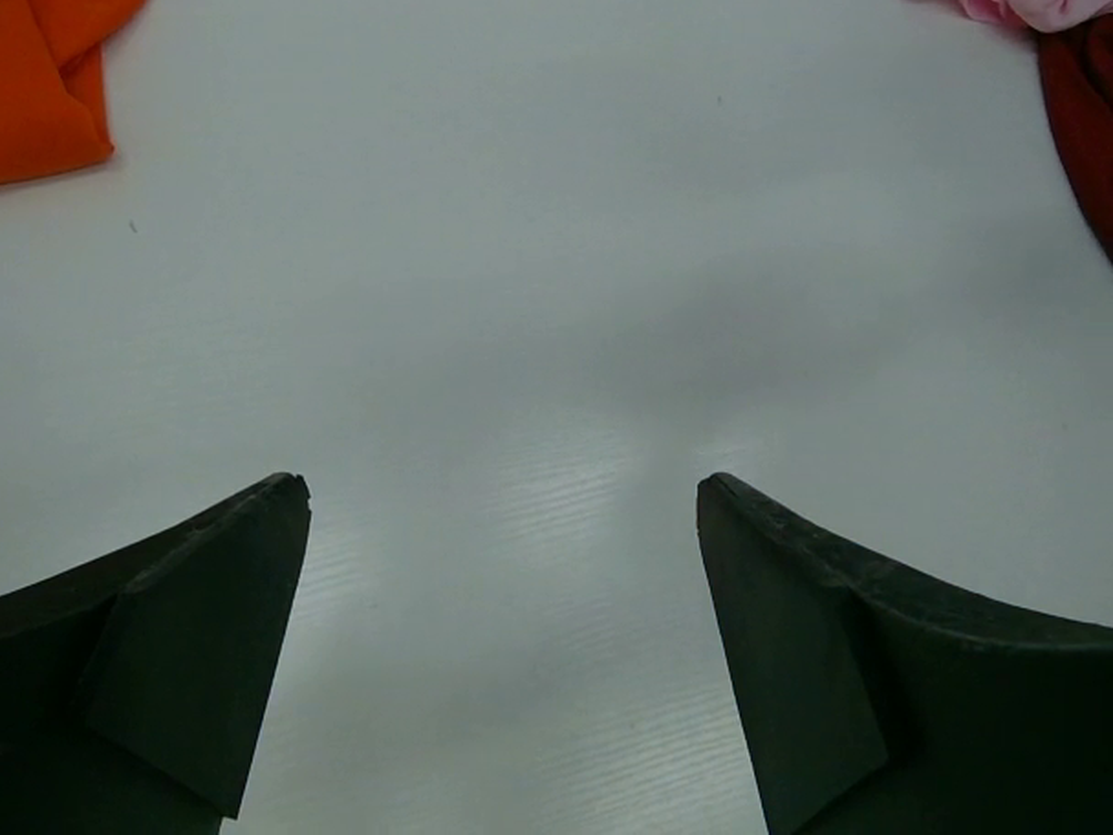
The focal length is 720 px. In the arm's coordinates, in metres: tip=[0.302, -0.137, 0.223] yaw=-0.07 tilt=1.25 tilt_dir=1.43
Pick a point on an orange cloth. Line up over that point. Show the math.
Orange cloth: pixel (28, 21)
Where the gripper would land: (426, 589)
Error right in the picture ≈ -0.213 m
Error up in the picture ≈ 0.264 m
Picture right, in the arm's axes = (cos(yaw), sin(yaw)) = (cos(-0.07), sin(-0.07)) = (0.998, -0.070)
Picture up, in the arm's axes = (-sin(yaw), cos(yaw)) = (0.070, 0.998)
Move = error right × picture right + error up × picture up = -0.213 × (0.998, -0.070) + 0.264 × (0.070, 0.998) = (-0.194, 0.278) m
New position = tip + move = (0.302, -0.137) + (-0.194, 0.278) = (0.108, 0.141) m
Length of the move = √((-0.194)² + 0.278²) = 0.339 m
Lined up before the move (within 0.02 m)? 0.339 ≥ 0.02, so no
